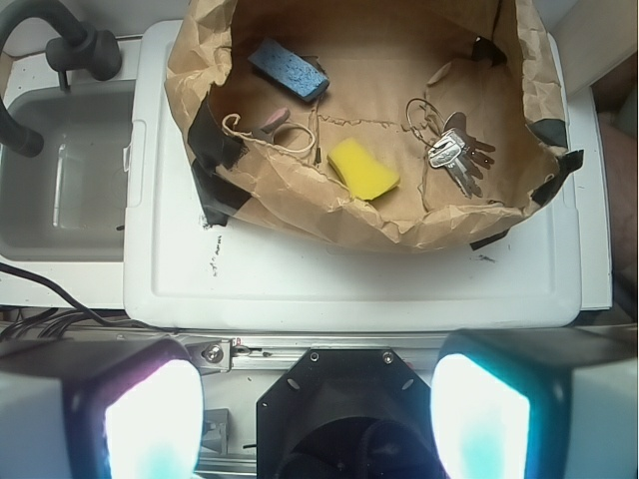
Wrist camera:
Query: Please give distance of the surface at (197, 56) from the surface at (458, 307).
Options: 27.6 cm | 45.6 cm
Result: 27.6 cm
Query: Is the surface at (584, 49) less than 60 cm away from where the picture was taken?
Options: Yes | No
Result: Yes
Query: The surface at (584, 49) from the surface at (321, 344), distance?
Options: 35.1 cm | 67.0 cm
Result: 35.1 cm
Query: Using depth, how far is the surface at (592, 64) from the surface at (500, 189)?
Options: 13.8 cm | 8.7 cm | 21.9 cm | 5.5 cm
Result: 13.8 cm
